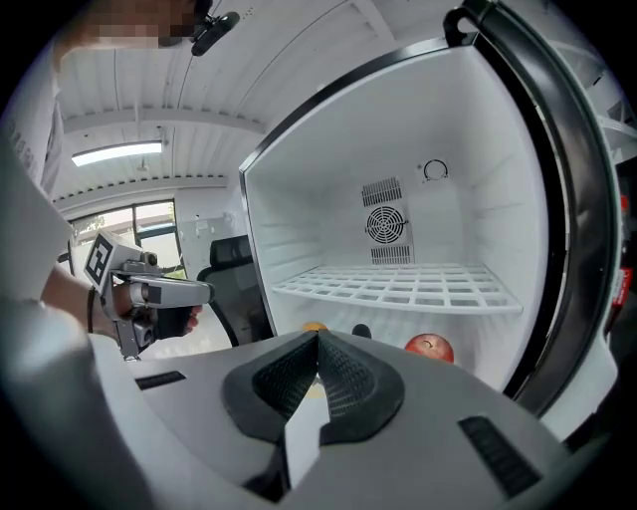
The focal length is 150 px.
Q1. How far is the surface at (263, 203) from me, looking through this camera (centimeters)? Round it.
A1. 29 cm

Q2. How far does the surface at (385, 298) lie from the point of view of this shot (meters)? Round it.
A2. 0.16 m

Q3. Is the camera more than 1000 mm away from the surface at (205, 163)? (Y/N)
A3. Y

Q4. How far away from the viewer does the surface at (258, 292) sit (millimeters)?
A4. 842 mm

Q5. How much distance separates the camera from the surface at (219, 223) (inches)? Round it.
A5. 106 in

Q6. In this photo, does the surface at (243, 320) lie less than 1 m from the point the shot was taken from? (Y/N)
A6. Y

